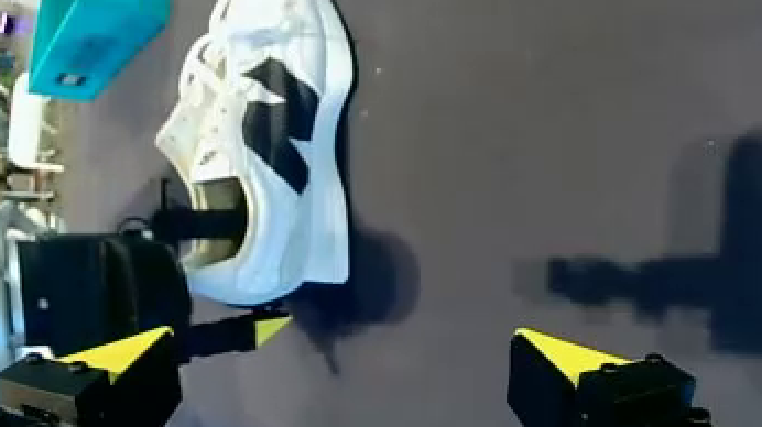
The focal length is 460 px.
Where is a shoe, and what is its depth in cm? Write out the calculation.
Pixel: (267, 78)
Edges: (162, 127), (336, 133)
Size in pixels = sqrt((336 - 162)**2 + (133 - 127)**2) = 174 px
True size ~ 13.4 cm
Distance from the camera = focal length * true size / size in pixels = 460 * 13.4 / 174 = 35.4 cm
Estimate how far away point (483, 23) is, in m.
0.284
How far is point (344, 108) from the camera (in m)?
0.363
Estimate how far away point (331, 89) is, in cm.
35.2
